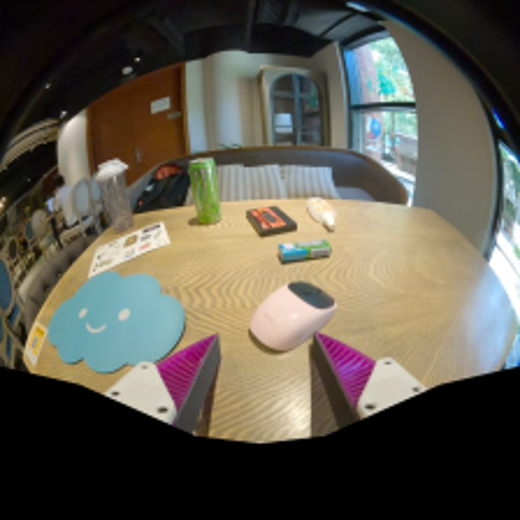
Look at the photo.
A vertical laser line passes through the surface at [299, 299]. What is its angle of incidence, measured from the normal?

Approximately 9°.

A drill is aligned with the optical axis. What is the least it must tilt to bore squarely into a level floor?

Approximately 55°.

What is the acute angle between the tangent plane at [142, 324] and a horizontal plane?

Approximately 1°.

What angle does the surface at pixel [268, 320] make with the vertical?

Approximately 63°.

